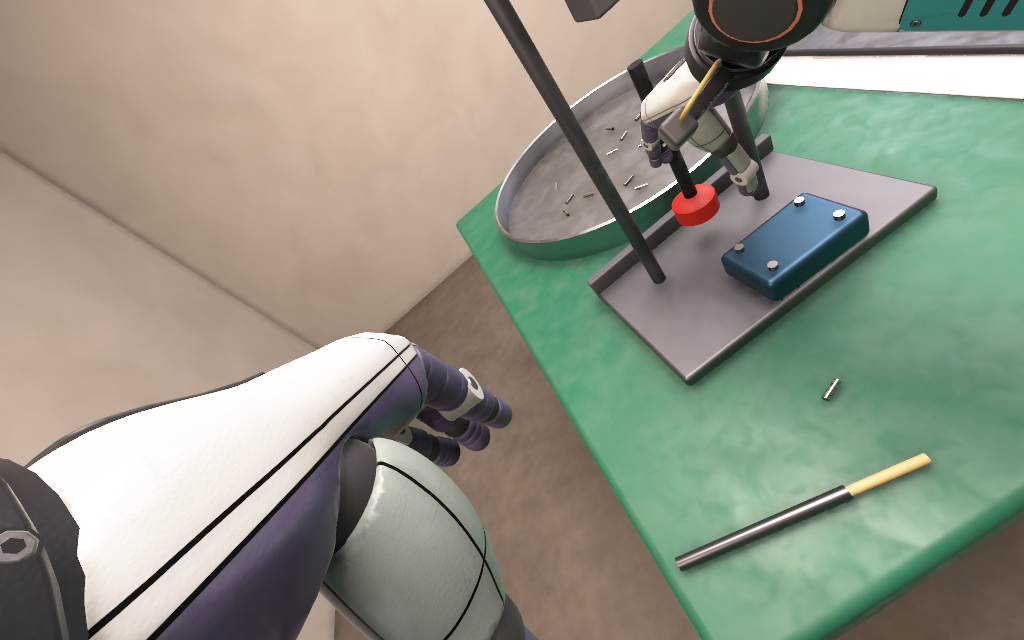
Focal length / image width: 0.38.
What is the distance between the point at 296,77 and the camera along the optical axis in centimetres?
198.1

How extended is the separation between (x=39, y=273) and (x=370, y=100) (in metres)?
1.538

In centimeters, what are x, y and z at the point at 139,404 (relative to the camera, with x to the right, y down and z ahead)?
(-139.2, 31.6, 153.6)

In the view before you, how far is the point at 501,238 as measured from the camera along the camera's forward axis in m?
0.959

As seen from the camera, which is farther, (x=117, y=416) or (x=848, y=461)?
(x=848, y=461)

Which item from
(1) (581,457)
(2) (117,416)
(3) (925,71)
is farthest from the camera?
(1) (581,457)

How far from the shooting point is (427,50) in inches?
82.05

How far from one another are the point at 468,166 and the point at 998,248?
2337 mm

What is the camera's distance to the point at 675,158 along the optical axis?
0.471m

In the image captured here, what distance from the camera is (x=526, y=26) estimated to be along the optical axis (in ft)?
7.090

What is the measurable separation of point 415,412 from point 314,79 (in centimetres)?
242.9

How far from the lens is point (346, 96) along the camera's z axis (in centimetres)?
208.0

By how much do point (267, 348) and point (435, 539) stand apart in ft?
8.710

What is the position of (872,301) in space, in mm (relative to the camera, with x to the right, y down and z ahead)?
(357, -18, 408)

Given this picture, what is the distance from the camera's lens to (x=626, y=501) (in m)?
0.435

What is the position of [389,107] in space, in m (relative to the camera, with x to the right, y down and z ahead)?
(-0.644, -1.117, 2.161)

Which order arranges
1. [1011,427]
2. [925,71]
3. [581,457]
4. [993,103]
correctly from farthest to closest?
[581,457] → [925,71] → [993,103] → [1011,427]

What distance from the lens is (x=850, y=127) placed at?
0.550 meters

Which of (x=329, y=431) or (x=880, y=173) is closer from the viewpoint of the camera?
(x=329, y=431)

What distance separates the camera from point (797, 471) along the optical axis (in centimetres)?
36.2

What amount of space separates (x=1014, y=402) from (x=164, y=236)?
290.9 cm

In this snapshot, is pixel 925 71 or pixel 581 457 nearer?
pixel 925 71

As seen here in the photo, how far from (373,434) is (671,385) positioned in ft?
1.485
